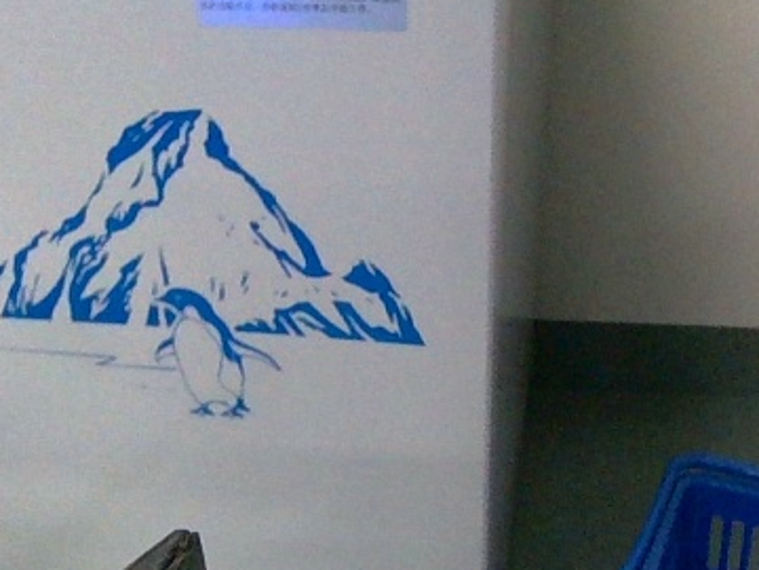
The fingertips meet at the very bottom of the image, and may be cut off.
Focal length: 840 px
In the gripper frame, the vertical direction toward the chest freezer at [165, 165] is down.
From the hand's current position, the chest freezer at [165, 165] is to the left.
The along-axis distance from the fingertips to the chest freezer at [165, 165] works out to 14in.
